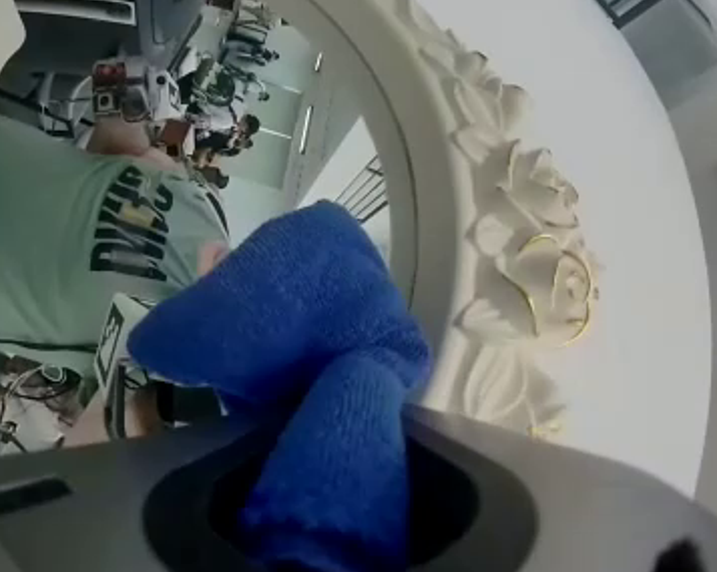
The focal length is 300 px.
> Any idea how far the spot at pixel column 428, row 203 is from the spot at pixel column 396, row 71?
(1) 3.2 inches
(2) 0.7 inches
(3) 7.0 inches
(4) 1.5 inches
(1) 3.2 inches
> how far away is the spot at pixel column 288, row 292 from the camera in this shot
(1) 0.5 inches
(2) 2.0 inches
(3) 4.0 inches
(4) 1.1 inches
(3) 4.0 inches
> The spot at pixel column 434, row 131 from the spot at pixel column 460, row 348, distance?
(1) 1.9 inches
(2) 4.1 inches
(2) 4.1 inches
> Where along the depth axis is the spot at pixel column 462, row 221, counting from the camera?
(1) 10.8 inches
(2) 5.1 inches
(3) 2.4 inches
(2) 5.1 inches
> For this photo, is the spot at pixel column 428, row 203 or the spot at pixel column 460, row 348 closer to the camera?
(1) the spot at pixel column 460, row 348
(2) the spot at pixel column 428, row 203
(1) the spot at pixel column 460, row 348
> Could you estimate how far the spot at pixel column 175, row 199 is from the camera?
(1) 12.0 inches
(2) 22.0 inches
(2) 22.0 inches
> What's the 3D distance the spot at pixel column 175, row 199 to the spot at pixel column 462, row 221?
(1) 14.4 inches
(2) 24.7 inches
(2) 24.7 inches
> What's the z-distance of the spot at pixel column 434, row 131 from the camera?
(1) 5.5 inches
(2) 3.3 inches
(1) 5.5 inches
